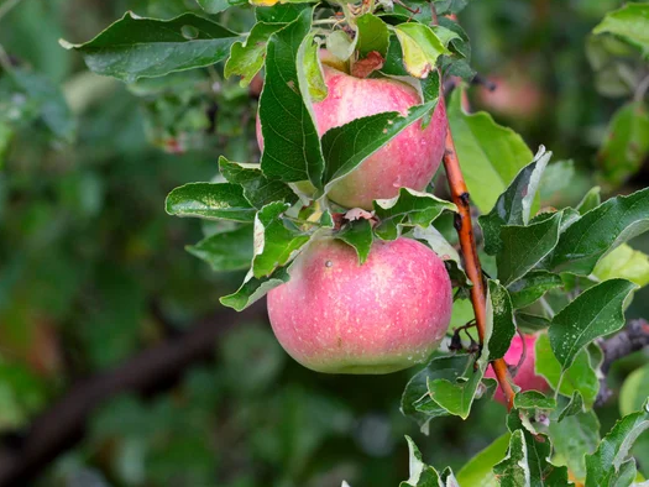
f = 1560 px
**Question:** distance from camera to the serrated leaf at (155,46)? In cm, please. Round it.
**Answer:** About 67 centimeters.

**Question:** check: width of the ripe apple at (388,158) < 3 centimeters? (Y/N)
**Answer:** N.

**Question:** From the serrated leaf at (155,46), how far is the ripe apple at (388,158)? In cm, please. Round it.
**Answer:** About 12 centimeters.

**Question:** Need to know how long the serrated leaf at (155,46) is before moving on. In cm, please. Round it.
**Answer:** About 8 centimeters.

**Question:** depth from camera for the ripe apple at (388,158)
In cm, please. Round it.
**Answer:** About 61 centimeters.

